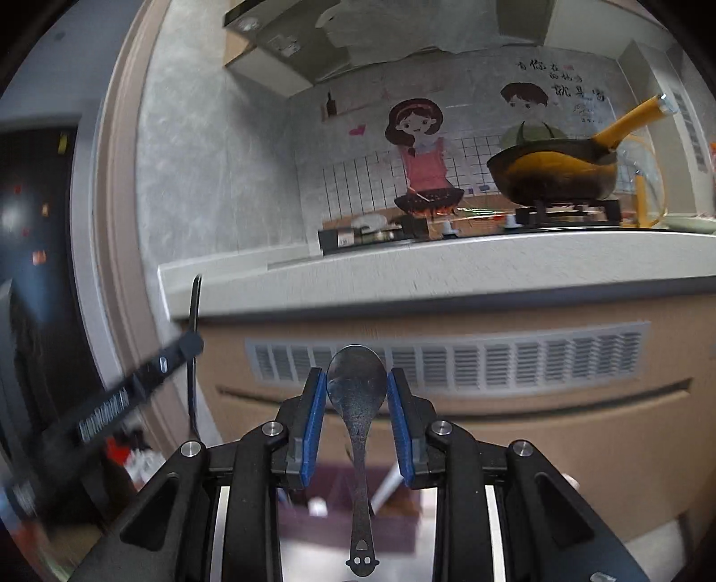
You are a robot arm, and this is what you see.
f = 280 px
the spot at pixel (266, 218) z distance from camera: 77.6 cm
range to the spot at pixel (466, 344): 29.2 cm
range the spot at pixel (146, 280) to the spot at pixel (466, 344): 55.6 cm
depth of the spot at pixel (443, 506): 5.0 cm
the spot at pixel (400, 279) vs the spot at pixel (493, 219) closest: the spot at pixel (400, 279)
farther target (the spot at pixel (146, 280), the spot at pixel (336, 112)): the spot at pixel (336, 112)
